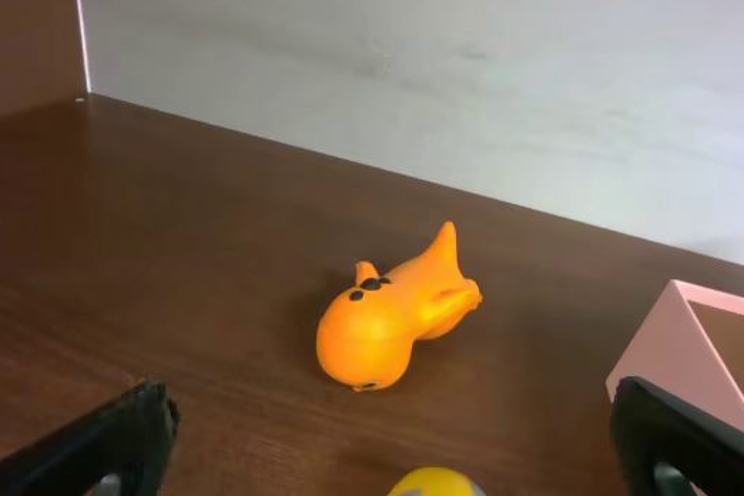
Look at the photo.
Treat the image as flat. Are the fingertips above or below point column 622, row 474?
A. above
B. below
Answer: A.
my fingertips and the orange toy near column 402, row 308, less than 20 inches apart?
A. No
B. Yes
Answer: B.
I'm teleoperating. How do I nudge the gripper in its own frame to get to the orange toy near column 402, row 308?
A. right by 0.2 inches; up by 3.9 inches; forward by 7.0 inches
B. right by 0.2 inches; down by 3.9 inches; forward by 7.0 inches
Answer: B.
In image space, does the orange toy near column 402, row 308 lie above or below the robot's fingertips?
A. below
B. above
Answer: B.
